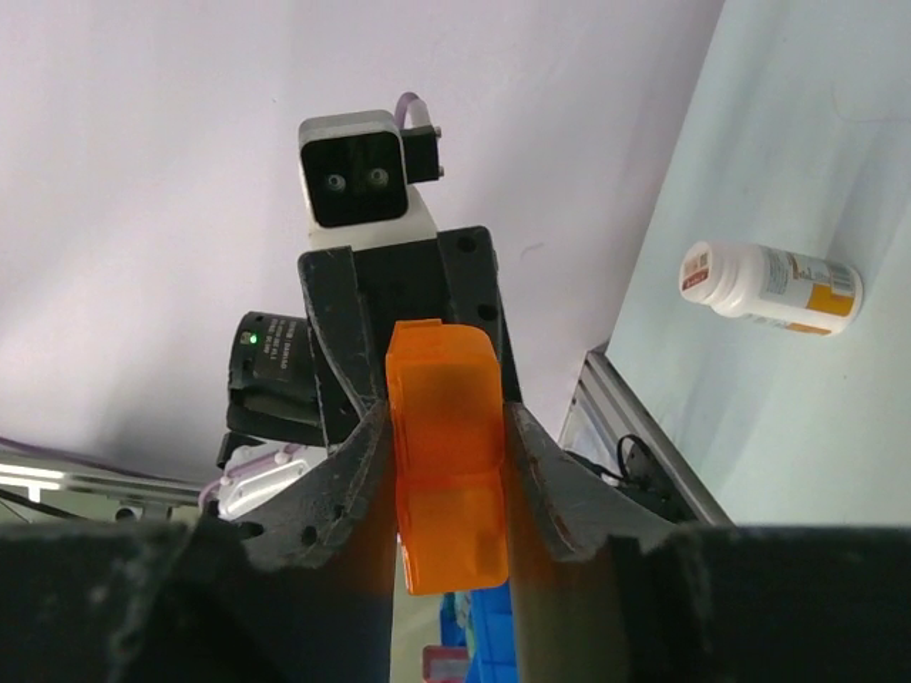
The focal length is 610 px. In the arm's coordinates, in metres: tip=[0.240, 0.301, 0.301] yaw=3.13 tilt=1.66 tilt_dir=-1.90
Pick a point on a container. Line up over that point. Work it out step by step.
Container: at (446, 429)
Where the gripper would land: right of the picture
Gap right in the picture ≈ 0.012 m, after correcting for the viewing angle (in raw pixels, the point is left of the landing spot)
Gap up in the picture ≈ -0.021 m
Picture right, in the arm's axes = (cos(yaw), sin(yaw)) = (cos(3.13), sin(3.13)) = (-1.000, 0.012)
Picture up, in the arm's axes = (-sin(yaw), cos(yaw)) = (-0.012, -1.000)
Move = gap right × picture right + gap up × picture up = 0.012 × (-1.000, 0.012) + (-0.021) × (-0.012, -1.000) = (-0.012, 0.021) m
New position = tip + move = (0.240, 0.301) + (-0.012, 0.021) = (0.228, 0.322) m
Length of the move = √((-0.012)² + 0.021²) = 0.024 m
Lined up before the move (within 0.02 m)? 0.024 ≥ 0.02, so no
